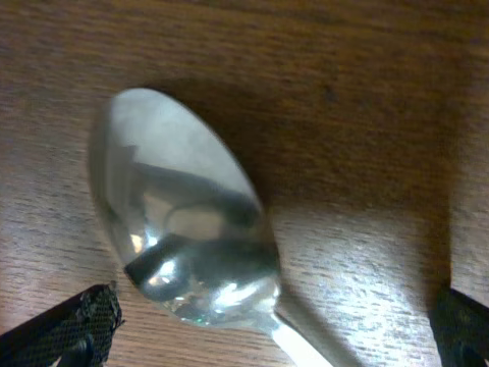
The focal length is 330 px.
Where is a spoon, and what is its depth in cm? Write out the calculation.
Location: (177, 204)
Edge pixels: (128, 273), (262, 212)
Apparent size = √((262 - 128)² + (273 - 212)²) = 147 px
Physical size ≈ 4.1 cm
Depth = focal length · physical size / apparent size = 330 · 4.1 / 147 = 9.2 cm
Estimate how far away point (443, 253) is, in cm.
9.1
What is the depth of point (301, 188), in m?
0.087
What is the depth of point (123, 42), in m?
0.078
